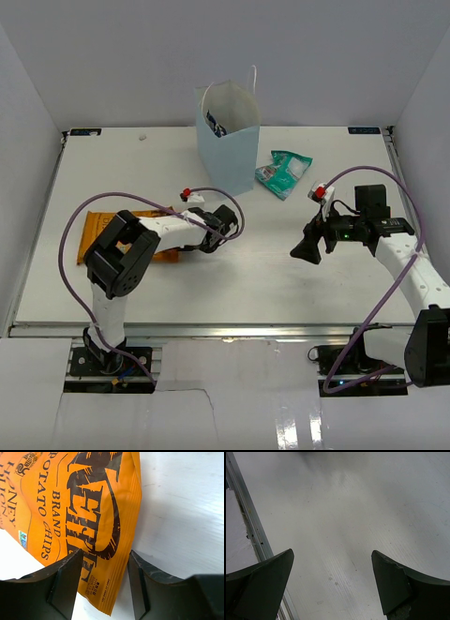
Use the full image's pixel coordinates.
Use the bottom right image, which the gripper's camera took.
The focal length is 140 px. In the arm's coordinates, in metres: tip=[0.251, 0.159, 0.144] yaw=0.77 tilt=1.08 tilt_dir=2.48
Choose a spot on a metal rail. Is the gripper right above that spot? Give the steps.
Metal rail: at (247, 522)
Going straight down, the gripper lands at: (350, 557)
Gap right in the image ~ -0.273 m
Gap up in the image ~ 0.089 m
Image right, in the arm's axes = (cos(yaw), sin(yaw)) = (cos(0.77), sin(0.77)) = (0.718, 0.696)
Image up, in the arm's axes = (-sin(yaw), cos(yaw)) = (-0.696, 0.718)
Move = gap right * image right + gap up * image up = -0.273 * (0.718, 0.696) + 0.089 * (-0.696, 0.718) = (-0.258, -0.126) m
Goal = tip + move = (0.251, 0.159) + (-0.258, -0.126) = (-0.007, 0.033) m
Length of the move = sqrt((-0.258)**2 + (-0.126)**2) = 0.287 m
Lined up (within 0.02 m)? 0.287 >= 0.02, so no
